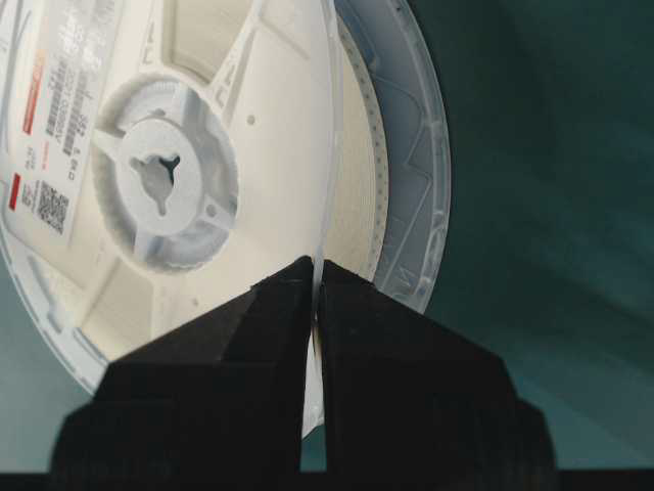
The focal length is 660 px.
Tell me the distance from the camera to the spot at <333, 179>. I need it in mm. -> 172
Please compute the straight-line distance between the spot at <184, 343> and the spot at <294, 188>. I need it in mm. -> 89
Which one is more in the foreground, the spot at <569, 70> or the spot at <184, 343>? -> spot at <184, 343>
Tell me if the spot at <294, 188> is farther away than the spot at <606, 166>. True or false? -> true
How far is the spot at <552, 389> from where the picture was taken, in mm? -> 162
Can you measure the spot at <211, 223> to the spot at <606, 166>, in mm? -> 111
